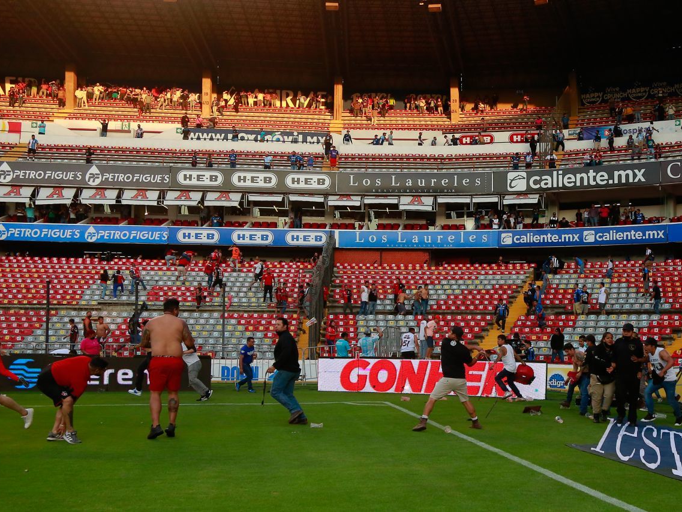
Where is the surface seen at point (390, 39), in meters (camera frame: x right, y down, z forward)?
(3.13, -13.64, 47.50)

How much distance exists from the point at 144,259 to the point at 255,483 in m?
34.1

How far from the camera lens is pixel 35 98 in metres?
49.7

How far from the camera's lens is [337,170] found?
138ft

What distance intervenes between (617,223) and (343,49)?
20.5m

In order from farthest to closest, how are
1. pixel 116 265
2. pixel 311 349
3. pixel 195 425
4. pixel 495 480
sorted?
pixel 116 265
pixel 311 349
pixel 195 425
pixel 495 480

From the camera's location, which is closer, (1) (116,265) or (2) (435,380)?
(2) (435,380)

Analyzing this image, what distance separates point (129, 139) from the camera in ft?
147

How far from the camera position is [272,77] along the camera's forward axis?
173 feet

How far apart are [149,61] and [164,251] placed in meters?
17.8

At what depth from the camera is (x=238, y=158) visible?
4361cm

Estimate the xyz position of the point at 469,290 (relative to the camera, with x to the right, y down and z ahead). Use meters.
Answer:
(5.86, 1.55, 34.33)

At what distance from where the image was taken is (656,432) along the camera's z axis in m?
10.2

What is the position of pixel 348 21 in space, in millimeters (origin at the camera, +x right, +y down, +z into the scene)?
(429, -14071, 45204)

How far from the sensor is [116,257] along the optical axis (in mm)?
39348

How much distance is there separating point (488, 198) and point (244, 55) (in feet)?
65.9

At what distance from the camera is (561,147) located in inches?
1724

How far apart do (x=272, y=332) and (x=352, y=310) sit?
17.0 ft

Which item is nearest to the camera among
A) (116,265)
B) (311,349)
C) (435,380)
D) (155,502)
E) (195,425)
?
(155,502)

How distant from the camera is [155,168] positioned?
133 feet

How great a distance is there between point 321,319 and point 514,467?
71.7 ft

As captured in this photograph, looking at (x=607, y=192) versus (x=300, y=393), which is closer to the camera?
(x=300, y=393)

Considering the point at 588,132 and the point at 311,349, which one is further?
the point at 588,132
